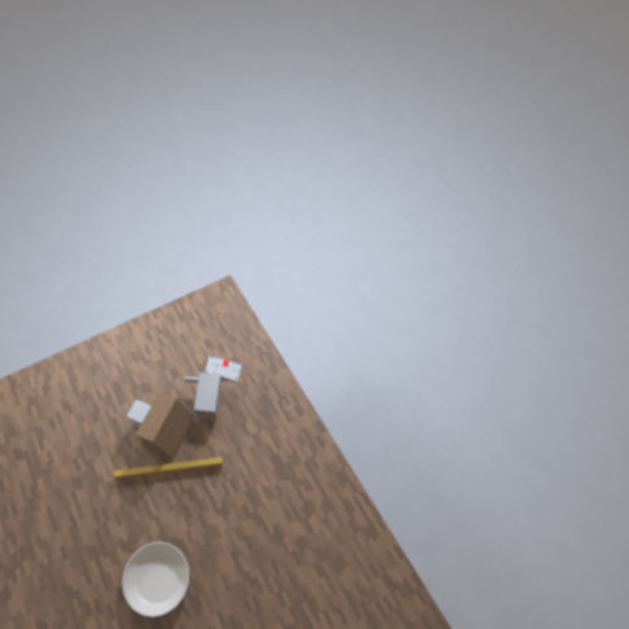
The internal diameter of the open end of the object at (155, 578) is 123 millimetres.
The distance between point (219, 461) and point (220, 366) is 228 millimetres.
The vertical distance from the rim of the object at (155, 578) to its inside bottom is 28 millimetres.
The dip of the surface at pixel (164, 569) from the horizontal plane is 0°.
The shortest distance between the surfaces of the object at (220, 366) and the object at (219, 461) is 187 millimetres.
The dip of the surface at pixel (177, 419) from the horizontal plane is 70°.
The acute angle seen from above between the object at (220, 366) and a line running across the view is 8°.
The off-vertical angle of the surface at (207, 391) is 90°.
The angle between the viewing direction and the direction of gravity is 29°.
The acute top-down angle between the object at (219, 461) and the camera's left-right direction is 10°.
